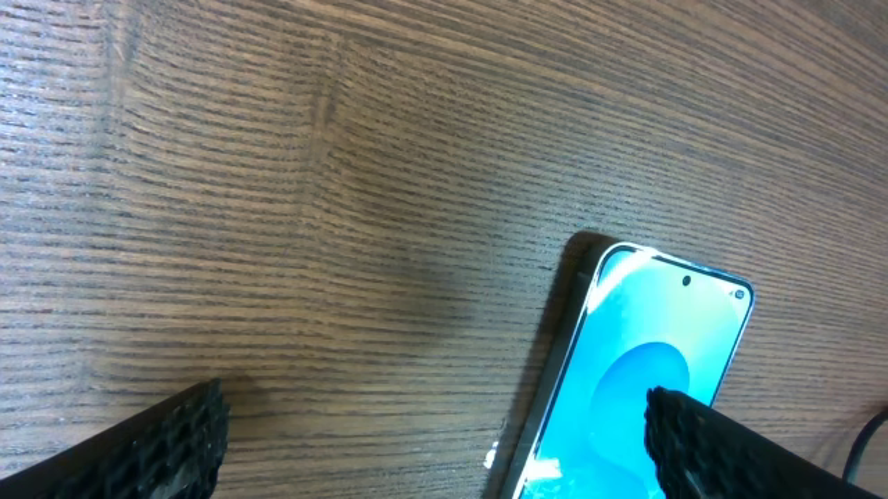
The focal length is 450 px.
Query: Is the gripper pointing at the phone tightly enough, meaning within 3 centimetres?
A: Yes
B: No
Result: B
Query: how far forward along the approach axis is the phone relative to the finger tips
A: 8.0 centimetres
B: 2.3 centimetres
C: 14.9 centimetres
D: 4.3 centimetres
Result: D
